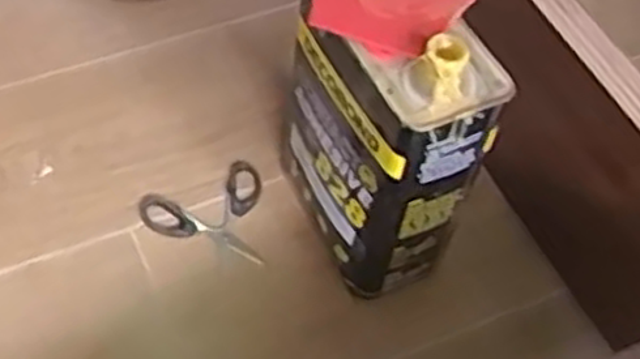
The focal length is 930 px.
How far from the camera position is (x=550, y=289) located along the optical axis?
836mm

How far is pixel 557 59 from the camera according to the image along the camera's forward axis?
754 mm

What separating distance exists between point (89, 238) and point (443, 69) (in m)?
0.372

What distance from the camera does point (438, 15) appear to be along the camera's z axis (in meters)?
0.657

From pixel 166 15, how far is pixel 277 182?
0.857 ft

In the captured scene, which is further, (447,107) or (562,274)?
(562,274)

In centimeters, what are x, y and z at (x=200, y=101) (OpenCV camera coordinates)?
(-11.8, -7.8, 92.2)

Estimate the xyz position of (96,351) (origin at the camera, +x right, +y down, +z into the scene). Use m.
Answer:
(-0.188, 0.145, 0.776)

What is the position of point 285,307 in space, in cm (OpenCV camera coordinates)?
(-3.0, 11.0, 80.0)

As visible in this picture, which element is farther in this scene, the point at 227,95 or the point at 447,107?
the point at 227,95

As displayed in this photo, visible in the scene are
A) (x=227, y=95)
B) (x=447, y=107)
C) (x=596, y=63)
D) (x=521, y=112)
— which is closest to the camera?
(x=447, y=107)

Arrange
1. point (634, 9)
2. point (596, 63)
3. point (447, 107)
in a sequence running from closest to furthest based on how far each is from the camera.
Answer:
point (447, 107)
point (596, 63)
point (634, 9)

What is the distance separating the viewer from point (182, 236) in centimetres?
82.9

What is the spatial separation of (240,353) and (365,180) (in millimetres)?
196

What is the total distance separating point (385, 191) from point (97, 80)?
387 mm

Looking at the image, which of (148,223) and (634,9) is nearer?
(148,223)

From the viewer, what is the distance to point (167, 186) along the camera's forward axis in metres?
0.855

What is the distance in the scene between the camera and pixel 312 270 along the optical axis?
825 millimetres

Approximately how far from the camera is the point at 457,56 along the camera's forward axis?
0.612 meters

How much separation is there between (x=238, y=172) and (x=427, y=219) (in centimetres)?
22.0

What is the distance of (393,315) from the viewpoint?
2.616 feet

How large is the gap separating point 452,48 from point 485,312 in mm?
284

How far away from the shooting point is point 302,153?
2.598ft
